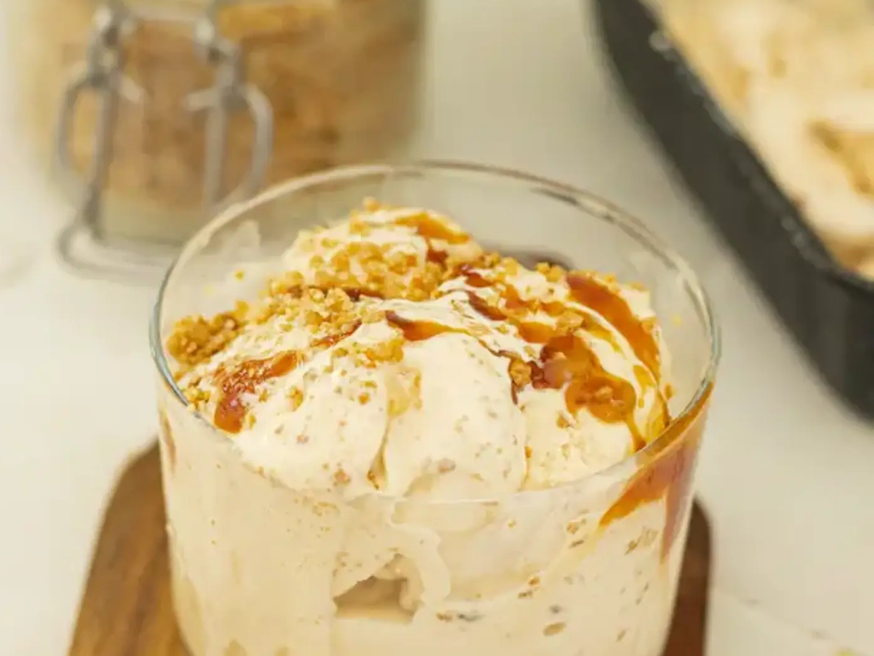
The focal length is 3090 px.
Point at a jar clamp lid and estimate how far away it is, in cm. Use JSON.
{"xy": [119, 87], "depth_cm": 63.3}
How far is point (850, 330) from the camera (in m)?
0.569
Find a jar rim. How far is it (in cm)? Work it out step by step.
Position in the image: (505, 177)
Edge pixels: (197, 234), (718, 351)
Size in pixels = √((718 - 197)² + (351 - 234)²) = 534 px
Real size ≈ 9.4 cm
Distance from the camera = focal length × real size / size in pixels = 3090 × 9.4 / 534 = 54.4 cm
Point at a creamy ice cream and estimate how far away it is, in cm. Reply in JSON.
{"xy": [421, 499], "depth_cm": 48.2}
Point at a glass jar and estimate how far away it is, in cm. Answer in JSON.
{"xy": [482, 564], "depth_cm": 48.3}
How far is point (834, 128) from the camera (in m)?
0.617
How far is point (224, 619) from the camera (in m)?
0.509
